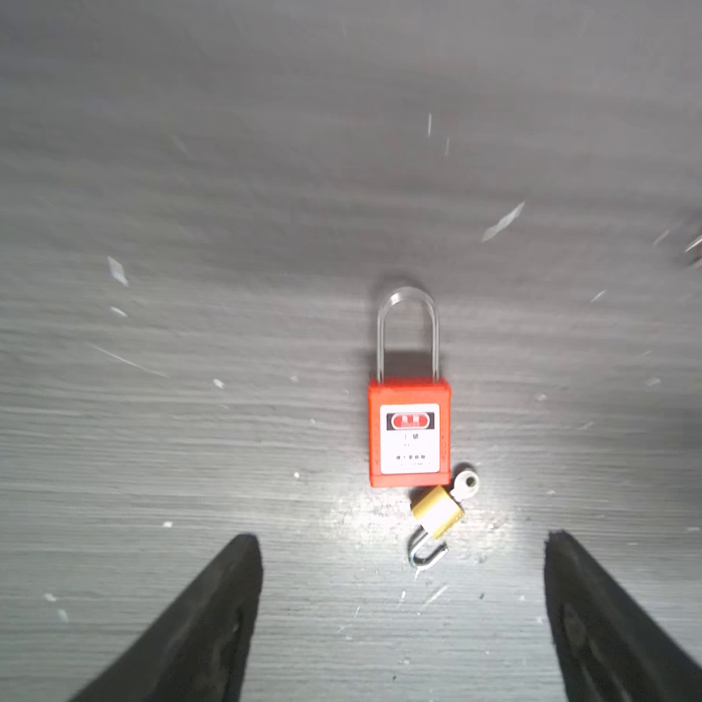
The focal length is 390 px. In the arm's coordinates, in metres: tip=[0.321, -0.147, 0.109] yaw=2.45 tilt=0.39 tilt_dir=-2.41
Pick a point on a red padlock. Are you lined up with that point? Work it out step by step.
Red padlock: pixel (409, 434)
Going straight down, the gripper lands at: (382, 436)
Gap right in the picture ≈ 0.013 m
Gap up in the picture ≈ 0.000 m
Picture right, in the arm's axes = (cos(yaw), sin(yaw)) = (cos(2.45), sin(2.45)) = (-0.770, 0.638)
Picture up, in the arm's axes = (-sin(yaw), cos(yaw)) = (-0.638, -0.770)
Move = gap right · picture right + gap up · picture up = 0.013 · (-0.770, 0.638) + 0.000 · (-0.638, -0.770) = (-0.010, 0.008) m
Target = tip + move = (0.321, -0.147) + (-0.010, 0.008) = (0.311, -0.139) m
Length of the move = √((-0.010)² + 0.008²) = 0.013 m
Lined up (within 0.02 m)? 0.013 < 0.02, so yes
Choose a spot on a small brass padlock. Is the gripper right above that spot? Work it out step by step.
Small brass padlock: pixel (436, 509)
Going straight down, the gripper lands at: (382, 436)
Gap right in the picture ≈ 0.028 m
Gap up in the picture ≈ -0.040 m
Picture right, in the arm's axes = (cos(yaw), sin(yaw)) = (cos(2.45), sin(2.45)) = (-0.770, 0.638)
Picture up, in the arm's axes = (-sin(yaw), cos(yaw)) = (-0.638, -0.770)
Move = gap right · picture right + gap up · picture up = 0.028 · (-0.770, 0.638) + (-0.040) · (-0.638, -0.770) = (0.004, 0.049) m
Target = tip + move = (0.321, -0.147) + (0.004, 0.049) = (0.325, -0.098) m
Length of the move = √(0.004² + 0.049²) = 0.049 m
Lined up (within 0.02 m)? 0.049 ≥ 0.02, so no
